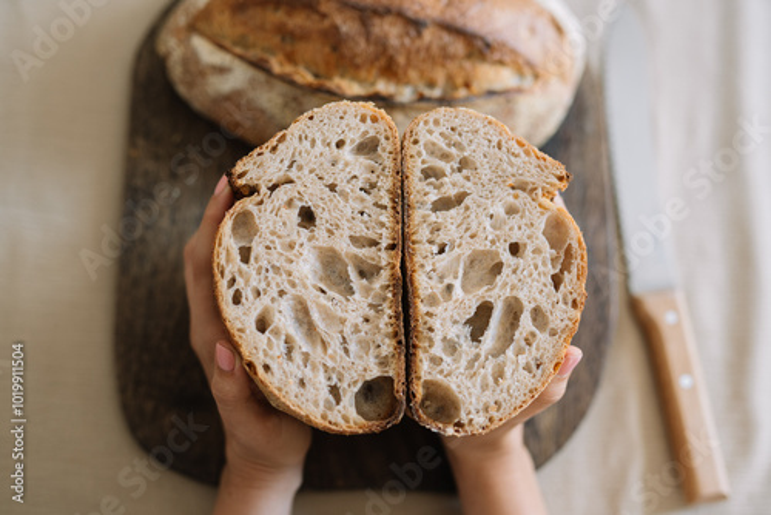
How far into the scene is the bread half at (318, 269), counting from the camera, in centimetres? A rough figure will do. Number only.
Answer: 41
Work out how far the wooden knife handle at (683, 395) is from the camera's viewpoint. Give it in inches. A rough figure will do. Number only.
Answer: 21
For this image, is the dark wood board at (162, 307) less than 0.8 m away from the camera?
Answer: Yes
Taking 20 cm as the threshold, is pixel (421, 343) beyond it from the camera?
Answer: Yes
